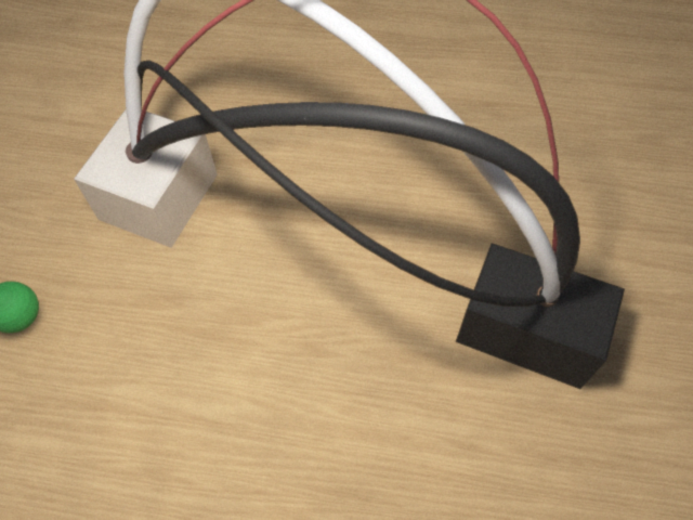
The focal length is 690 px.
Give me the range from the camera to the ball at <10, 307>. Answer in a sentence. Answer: The camera sees the ball at <10, 307> at a depth of 545 mm.
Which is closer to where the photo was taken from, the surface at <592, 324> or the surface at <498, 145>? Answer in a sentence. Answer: Out of the surface at <592, 324> and the surface at <498, 145>, closest to the camera is the surface at <498, 145>.
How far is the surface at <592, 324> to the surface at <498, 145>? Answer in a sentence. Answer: distance from the surface at <592, 324> to the surface at <498, 145> is roughly 194 mm
